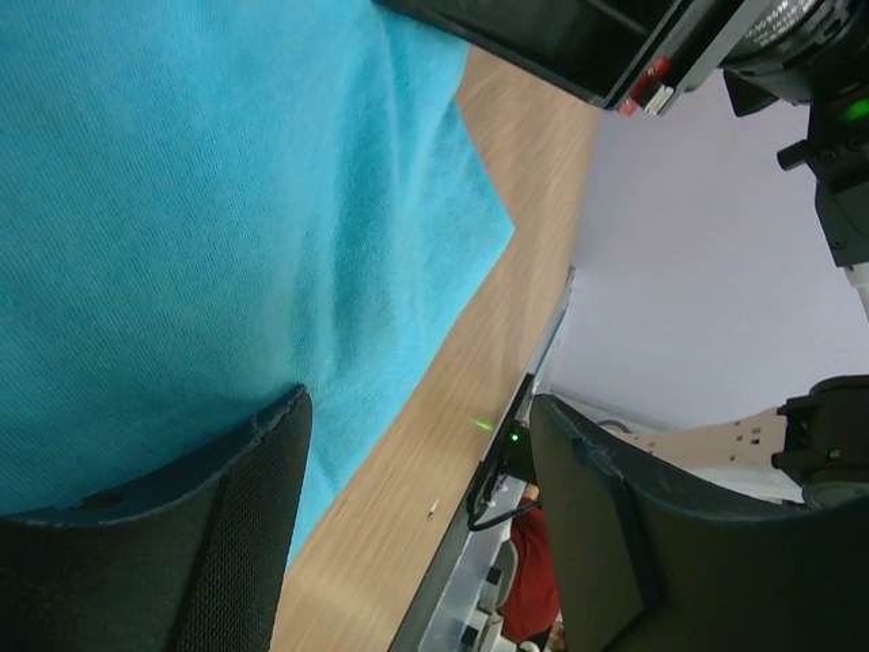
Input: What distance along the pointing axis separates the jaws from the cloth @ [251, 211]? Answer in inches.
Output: Around 0.7 inches.
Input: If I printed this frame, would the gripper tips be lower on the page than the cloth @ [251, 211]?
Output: Yes.
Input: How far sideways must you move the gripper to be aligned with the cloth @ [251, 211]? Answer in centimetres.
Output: 3.9 centimetres left.
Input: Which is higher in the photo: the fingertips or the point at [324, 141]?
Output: The point at [324, 141].
